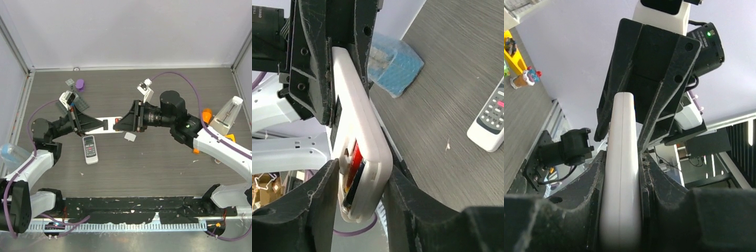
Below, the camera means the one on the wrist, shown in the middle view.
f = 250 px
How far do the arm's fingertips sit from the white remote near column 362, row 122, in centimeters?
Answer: 3.6
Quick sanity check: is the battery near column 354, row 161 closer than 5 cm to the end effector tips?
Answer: yes
